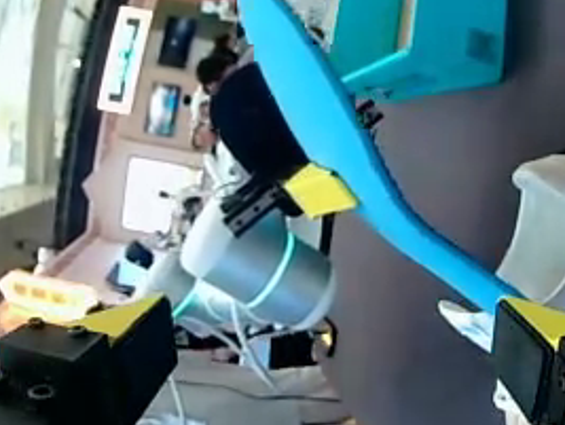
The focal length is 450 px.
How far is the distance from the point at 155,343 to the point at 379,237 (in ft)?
2.514

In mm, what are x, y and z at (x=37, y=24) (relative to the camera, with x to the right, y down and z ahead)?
(-3889, -2691, 5684)

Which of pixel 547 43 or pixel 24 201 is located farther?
pixel 24 201

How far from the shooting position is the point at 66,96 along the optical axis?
6908 millimetres

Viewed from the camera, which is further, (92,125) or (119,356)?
(92,125)

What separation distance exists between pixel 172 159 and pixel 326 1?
143.50 inches

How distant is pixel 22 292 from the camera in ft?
15.558

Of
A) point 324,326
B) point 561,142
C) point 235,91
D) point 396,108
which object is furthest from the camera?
point 324,326

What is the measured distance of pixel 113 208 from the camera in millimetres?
7088

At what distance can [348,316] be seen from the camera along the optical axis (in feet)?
3.154

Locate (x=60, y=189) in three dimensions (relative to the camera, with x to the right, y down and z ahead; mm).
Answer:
(-3889, -275, 7114)

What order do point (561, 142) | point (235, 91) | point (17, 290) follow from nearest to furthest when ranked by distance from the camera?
1. point (235, 91)
2. point (561, 142)
3. point (17, 290)

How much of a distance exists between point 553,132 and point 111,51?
7475mm

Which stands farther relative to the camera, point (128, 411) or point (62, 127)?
point (62, 127)

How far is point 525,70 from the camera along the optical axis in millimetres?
459

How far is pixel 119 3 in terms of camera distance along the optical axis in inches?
257.36

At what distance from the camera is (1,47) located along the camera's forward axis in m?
5.334

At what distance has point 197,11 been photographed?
6628 millimetres

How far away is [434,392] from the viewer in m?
0.586

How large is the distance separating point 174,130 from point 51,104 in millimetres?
2256

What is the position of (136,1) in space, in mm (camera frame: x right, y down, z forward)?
(-2530, -3400, 6546)

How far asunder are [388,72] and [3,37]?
6781mm

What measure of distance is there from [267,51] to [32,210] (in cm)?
779.2
